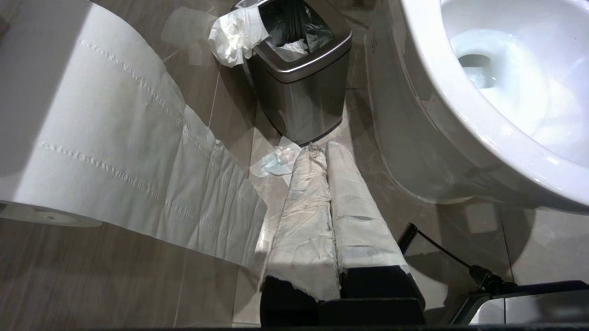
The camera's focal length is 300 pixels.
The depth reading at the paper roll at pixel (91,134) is 135 mm.
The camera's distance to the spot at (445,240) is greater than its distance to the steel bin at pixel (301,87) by 92 mm.
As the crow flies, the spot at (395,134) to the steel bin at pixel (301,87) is 242 mm.
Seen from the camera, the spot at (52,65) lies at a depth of 127 mm.
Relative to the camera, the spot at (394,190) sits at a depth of 740 mm.
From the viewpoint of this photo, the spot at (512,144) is 317 mm away.
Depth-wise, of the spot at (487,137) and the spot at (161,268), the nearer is the spot at (487,137).
